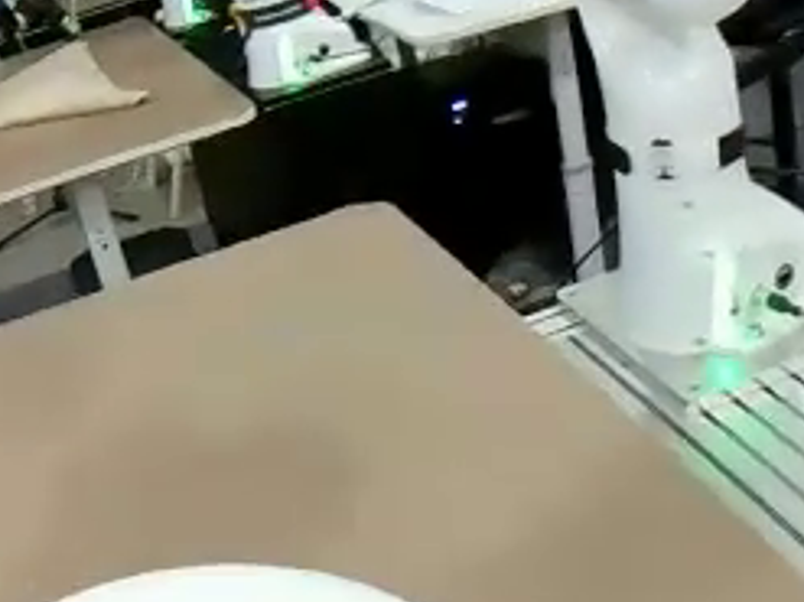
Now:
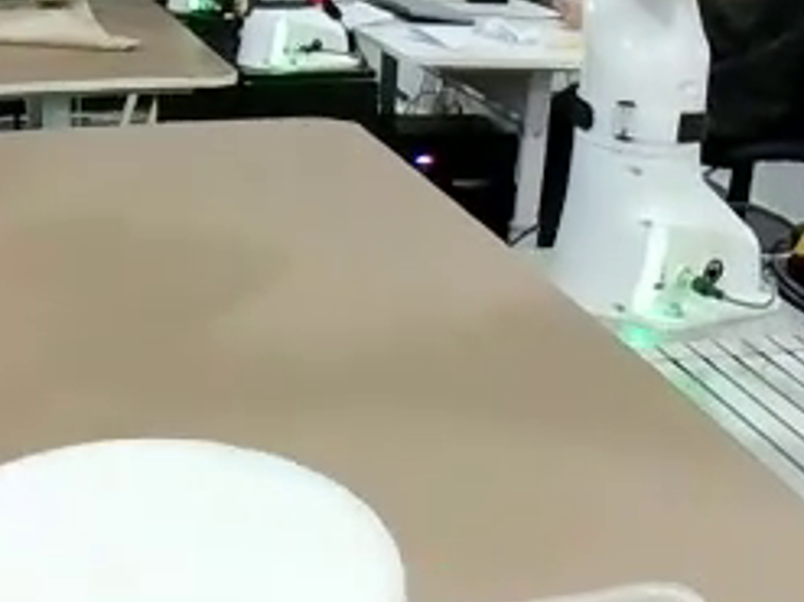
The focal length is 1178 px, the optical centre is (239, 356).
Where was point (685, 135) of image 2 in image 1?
[727, 156]
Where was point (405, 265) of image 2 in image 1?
[481, 431]
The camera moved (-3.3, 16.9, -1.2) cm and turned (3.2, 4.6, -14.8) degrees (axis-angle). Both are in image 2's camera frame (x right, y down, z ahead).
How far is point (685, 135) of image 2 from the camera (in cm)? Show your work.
In image 1: (727, 156)
Lens distortion: too large to triangulate
Estimated depth ≈ 92.2 cm
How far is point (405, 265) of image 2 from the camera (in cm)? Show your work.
In image 1: (481, 431)
Lens distortion: small
Corrected for the turn = (481, 431) rotated by (-3.2, -4.6, 14.8) degrees = (351, 542)
Disparity in y = 542 − 265 = 277 px
Pixels from centre = 542 − 356 = 186 px
Depth = (focal length × move down − pixels from centre × move ahead) / disparity = (1178 × 16.9 − 186 × (-1.2)) / 277 = (19908.2 − (-223.2)) / 277 = 20131.4 / 277 = 72.7 cm
